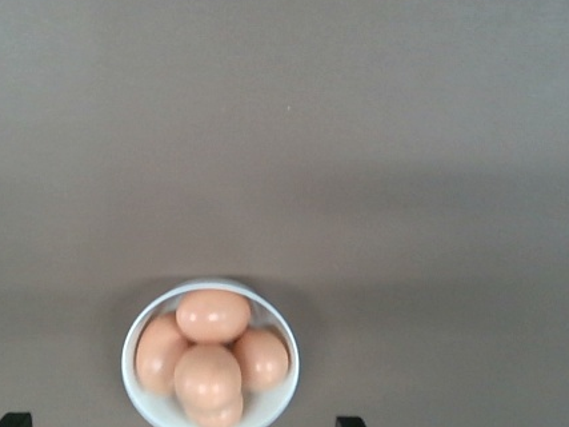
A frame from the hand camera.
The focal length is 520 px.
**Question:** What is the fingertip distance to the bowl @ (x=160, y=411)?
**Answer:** That's about 0.214 m.

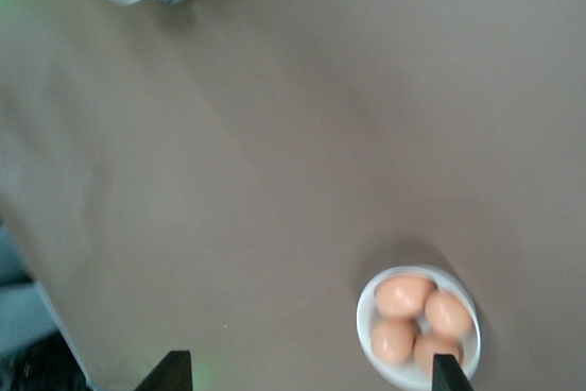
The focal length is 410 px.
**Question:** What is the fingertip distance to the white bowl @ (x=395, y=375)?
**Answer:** That's about 0.266 m.

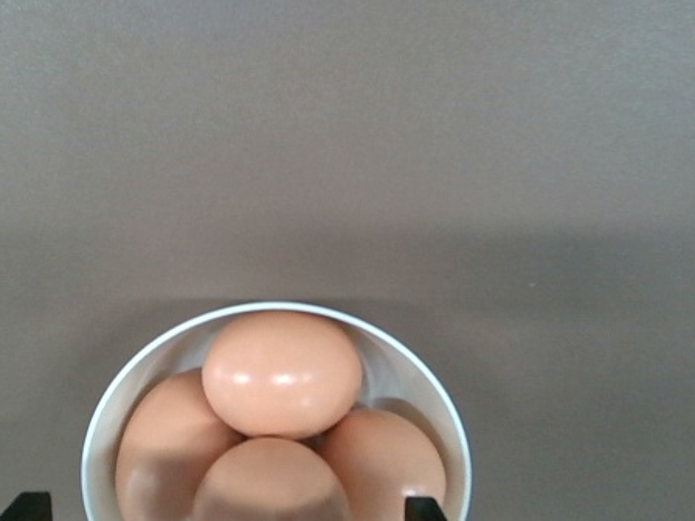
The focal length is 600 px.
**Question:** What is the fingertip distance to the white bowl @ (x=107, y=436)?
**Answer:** That's about 0.052 m.

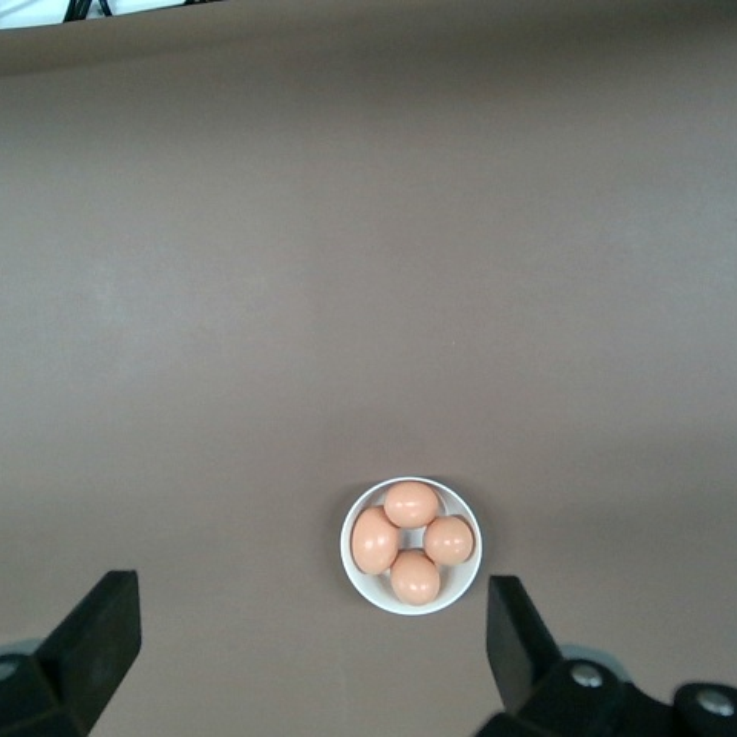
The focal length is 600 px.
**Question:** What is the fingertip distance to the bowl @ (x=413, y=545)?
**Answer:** That's about 0.380 m.

